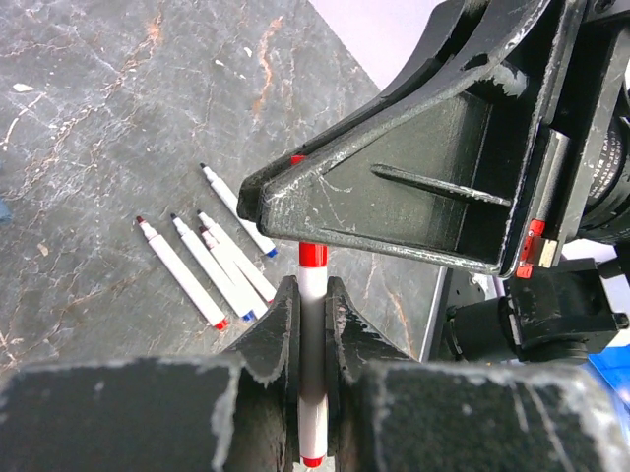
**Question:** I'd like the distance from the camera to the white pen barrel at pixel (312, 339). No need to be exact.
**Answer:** About 118 millimeters

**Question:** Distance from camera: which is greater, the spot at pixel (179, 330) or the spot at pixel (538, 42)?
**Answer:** The spot at pixel (179, 330)

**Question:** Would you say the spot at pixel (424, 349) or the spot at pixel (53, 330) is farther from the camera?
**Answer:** The spot at pixel (424, 349)

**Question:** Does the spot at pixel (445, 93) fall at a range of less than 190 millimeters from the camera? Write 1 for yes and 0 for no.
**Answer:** 1

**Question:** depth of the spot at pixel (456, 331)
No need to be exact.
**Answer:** About 400 millimeters

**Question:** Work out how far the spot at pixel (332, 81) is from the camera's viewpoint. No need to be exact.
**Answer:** About 463 millimeters

